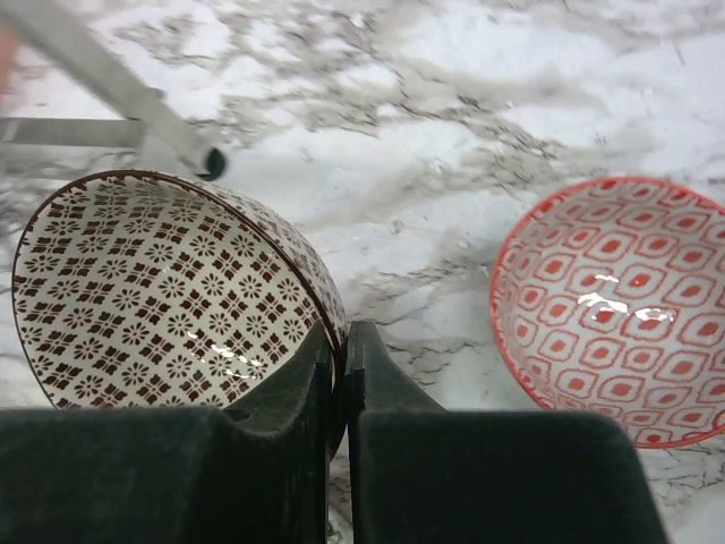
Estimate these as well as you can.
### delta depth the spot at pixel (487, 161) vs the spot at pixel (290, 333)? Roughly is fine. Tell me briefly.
Around 0.11 metres deeper.

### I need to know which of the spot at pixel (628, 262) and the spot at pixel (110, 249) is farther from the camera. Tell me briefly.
The spot at pixel (628, 262) is the more distant one.

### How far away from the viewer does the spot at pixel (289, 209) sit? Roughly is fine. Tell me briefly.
Roughly 0.29 metres from the viewpoint.

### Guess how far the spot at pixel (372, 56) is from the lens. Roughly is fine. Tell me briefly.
Roughly 0.30 metres from the viewpoint.

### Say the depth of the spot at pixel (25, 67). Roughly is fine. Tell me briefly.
Estimated at 0.35 metres.

